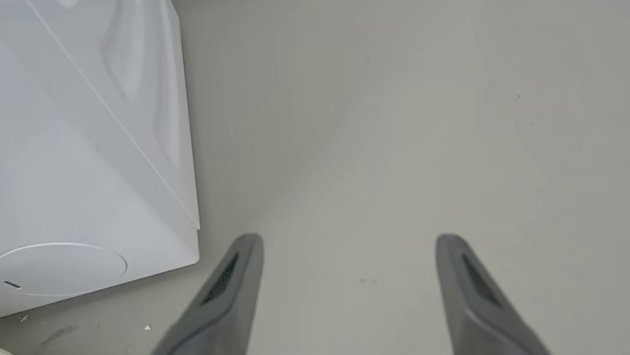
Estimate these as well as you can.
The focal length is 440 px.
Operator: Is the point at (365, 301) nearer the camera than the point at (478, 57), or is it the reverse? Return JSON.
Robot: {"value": "point at (365, 301)"}
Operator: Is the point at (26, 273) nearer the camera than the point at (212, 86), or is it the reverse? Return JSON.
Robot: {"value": "point at (26, 273)"}
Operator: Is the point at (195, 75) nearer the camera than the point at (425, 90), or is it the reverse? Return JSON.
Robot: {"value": "point at (425, 90)"}
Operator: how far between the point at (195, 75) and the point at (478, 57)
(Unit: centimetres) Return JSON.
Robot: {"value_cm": 42.5}
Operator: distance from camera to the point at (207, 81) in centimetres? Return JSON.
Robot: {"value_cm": 69.4}
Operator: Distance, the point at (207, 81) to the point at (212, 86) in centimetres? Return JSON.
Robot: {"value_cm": 1.7}
